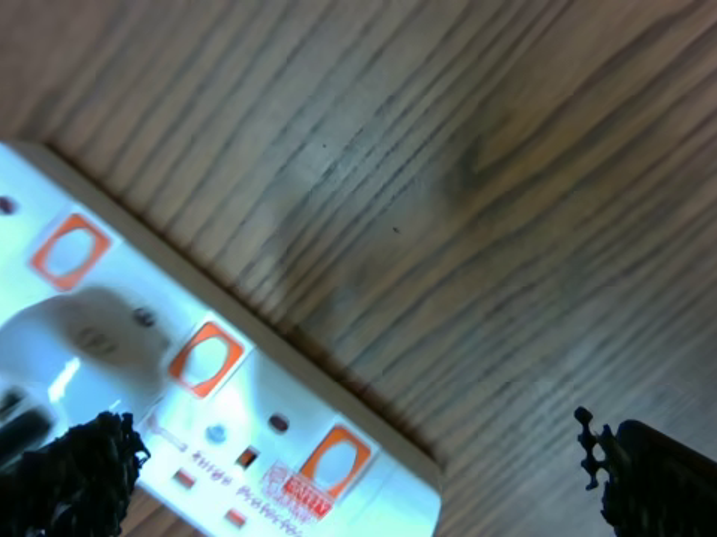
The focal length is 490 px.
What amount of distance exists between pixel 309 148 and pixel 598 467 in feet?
0.516

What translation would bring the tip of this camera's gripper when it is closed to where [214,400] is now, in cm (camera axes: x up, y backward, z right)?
(-0.9, -6.7, -5.1)

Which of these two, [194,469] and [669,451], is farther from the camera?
[194,469]

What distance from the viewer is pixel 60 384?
12.8 cm

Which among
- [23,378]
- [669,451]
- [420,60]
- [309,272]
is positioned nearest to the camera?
[669,451]

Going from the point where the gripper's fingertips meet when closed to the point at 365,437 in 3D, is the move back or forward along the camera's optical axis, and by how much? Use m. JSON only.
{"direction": "forward", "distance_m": 0.069}

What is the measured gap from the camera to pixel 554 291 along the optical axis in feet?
0.547

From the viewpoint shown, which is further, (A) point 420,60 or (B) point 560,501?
(B) point 560,501

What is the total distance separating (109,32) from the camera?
0.166 metres

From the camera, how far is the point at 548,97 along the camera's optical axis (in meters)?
0.154

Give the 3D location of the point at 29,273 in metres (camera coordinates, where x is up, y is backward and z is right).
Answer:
(-0.002, -0.161, -0.107)

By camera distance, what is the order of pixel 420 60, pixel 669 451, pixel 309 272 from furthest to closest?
pixel 309 272 > pixel 420 60 > pixel 669 451

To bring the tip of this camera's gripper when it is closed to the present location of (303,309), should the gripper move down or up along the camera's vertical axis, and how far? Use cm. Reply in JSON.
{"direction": "up", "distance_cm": 1.9}

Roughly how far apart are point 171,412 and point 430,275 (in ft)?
0.328

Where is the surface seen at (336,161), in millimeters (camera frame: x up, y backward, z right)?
(37, -167, -7)

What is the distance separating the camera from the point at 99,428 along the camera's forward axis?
3.36 inches

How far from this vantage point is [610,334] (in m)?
0.168

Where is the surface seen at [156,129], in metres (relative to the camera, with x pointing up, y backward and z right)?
(0.049, -0.172, -0.071)

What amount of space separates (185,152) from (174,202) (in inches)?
0.72

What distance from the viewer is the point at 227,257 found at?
7.04 inches

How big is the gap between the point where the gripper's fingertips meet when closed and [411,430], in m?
0.096

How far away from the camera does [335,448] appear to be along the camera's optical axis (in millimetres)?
164

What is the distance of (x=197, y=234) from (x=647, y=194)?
156mm

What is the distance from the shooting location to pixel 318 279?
17.7cm

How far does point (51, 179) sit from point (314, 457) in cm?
12.5

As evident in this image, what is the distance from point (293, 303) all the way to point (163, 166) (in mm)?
67
